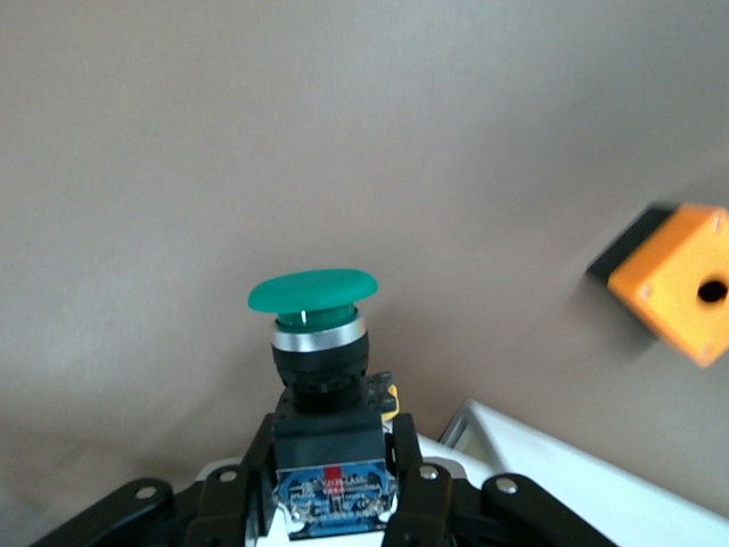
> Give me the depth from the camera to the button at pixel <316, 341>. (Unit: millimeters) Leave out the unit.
122
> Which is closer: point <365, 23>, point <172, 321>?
point <365, 23>
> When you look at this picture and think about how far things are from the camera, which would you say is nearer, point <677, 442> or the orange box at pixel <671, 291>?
orange box at pixel <671, 291>
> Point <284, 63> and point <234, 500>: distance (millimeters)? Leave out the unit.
273
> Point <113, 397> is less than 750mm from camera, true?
Yes
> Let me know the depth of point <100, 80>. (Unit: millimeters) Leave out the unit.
293
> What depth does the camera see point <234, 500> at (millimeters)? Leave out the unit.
105
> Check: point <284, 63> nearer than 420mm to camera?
Yes
